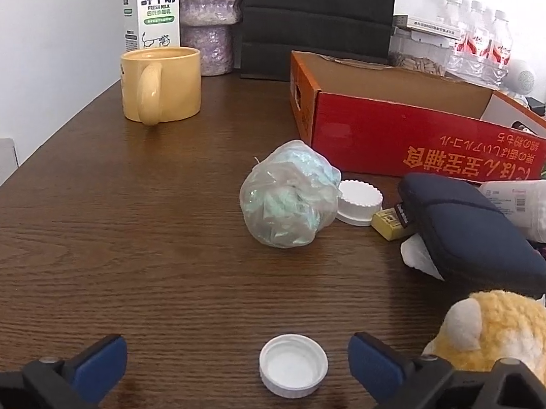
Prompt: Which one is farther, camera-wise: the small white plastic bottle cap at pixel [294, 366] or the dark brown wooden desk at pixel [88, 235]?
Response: The dark brown wooden desk.

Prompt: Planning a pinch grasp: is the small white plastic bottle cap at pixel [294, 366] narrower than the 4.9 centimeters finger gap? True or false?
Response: True.

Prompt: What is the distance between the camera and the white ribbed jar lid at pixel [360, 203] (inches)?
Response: About 10.0 inches.

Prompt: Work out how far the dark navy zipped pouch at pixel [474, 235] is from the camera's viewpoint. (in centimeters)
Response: About 17.3 centimeters.

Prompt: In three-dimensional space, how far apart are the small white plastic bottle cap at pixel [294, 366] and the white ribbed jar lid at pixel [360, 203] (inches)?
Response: About 5.5 inches.

